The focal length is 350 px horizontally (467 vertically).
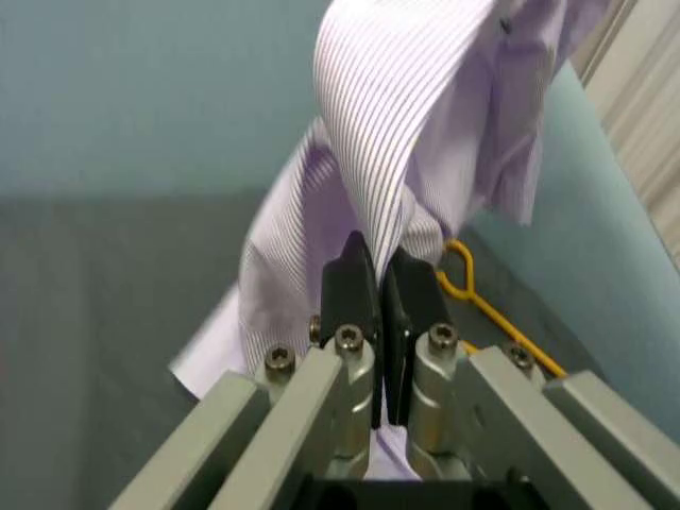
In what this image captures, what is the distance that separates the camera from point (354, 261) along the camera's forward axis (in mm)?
127

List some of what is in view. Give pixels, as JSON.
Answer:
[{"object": "shirt", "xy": [377, 139]}, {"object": "hanger", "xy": [483, 302]}]

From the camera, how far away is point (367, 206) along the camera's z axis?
12.8 centimetres
